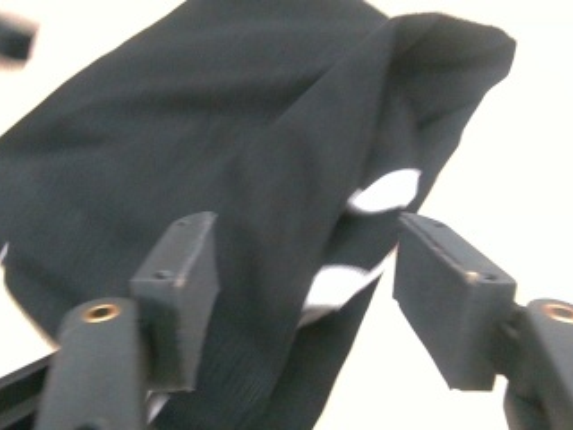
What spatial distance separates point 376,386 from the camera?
0.139 m

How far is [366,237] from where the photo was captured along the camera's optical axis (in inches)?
6.85

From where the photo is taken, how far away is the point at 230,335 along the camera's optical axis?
148mm

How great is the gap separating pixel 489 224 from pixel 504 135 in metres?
0.050

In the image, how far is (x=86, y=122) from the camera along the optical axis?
194 mm

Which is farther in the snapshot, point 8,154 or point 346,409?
point 8,154

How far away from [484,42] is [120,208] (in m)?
0.206

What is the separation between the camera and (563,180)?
0.578 ft

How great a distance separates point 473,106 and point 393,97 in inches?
1.66

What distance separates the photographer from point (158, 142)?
0.194 meters

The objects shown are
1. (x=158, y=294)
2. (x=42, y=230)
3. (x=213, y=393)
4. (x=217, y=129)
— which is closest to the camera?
(x=158, y=294)

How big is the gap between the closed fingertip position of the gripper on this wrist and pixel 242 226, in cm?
6.5

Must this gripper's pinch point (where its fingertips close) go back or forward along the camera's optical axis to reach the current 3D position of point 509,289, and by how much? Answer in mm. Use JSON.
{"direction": "back", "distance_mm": 41}

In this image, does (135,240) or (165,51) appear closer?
(135,240)

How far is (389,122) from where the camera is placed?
20.0cm

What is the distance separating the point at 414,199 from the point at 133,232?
0.129m

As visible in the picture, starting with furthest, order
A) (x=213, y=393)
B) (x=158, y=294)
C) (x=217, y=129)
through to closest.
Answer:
(x=217, y=129), (x=213, y=393), (x=158, y=294)

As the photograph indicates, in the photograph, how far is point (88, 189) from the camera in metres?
0.180

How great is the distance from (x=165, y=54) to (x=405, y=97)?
0.435 feet

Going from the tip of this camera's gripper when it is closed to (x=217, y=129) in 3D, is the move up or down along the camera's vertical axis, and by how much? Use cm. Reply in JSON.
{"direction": "up", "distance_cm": 5.0}

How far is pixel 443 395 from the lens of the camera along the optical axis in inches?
5.42

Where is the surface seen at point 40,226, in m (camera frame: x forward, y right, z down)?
(0.169, -0.111, 0.005)

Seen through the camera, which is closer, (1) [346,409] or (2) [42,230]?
(1) [346,409]

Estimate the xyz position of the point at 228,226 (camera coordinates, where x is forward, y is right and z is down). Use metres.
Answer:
(0.172, -0.026, 0.005)

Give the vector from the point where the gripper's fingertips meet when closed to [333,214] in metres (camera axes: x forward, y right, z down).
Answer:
(0.064, 0.017, -0.007)

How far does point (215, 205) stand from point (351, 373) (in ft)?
0.297

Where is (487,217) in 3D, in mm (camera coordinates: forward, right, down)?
(168, 85, 1)
